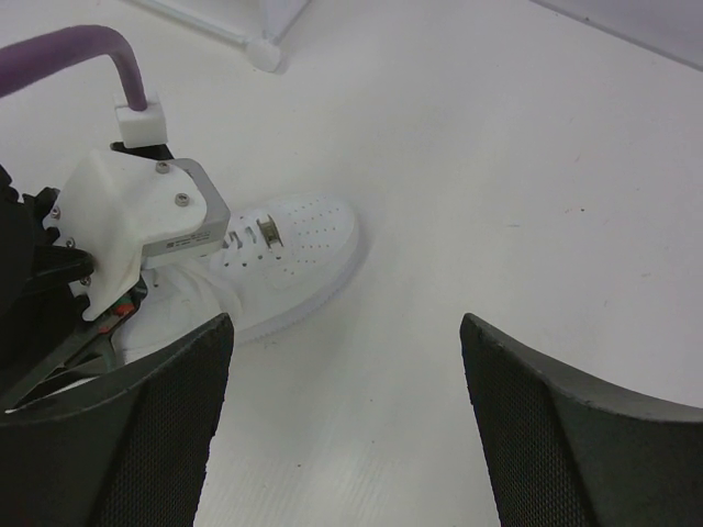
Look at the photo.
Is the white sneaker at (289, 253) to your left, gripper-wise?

yes

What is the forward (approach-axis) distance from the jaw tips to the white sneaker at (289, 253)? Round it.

about 6 inches

